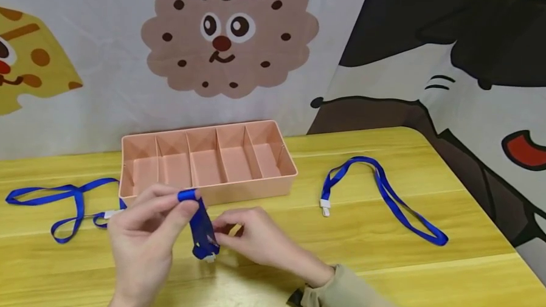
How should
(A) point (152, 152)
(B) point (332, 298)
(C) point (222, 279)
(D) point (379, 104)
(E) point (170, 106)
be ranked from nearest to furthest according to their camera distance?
(B) point (332, 298) → (C) point (222, 279) → (E) point (170, 106) → (A) point (152, 152) → (D) point (379, 104)

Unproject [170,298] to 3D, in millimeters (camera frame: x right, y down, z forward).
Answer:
(-154, 244, 403)

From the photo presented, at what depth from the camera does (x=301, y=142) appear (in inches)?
27.30

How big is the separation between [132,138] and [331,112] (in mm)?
420

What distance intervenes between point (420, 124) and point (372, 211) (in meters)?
0.31

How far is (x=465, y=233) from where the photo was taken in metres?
0.57

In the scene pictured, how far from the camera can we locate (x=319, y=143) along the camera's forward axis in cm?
69.7

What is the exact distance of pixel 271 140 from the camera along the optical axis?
2.155 ft

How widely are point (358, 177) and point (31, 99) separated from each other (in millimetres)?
641

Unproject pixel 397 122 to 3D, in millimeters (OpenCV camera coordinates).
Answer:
(293, -80, 743)

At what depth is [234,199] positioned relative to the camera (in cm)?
52.2

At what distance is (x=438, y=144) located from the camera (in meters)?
0.72

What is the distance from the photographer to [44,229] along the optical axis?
438mm

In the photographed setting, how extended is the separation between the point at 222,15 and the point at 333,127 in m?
0.38

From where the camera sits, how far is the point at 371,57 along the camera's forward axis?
1.746 ft

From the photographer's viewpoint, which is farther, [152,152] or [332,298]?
[152,152]

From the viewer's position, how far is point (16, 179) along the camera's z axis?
19.41 inches

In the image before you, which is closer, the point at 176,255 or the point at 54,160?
the point at 176,255

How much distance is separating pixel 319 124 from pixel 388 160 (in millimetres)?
176

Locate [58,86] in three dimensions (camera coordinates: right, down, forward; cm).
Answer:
(-35.1, -12.3, 42.7)

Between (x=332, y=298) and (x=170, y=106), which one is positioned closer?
(x=332, y=298)

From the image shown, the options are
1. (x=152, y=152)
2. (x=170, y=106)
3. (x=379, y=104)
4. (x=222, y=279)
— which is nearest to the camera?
(x=222, y=279)

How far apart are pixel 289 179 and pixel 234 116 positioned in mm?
181
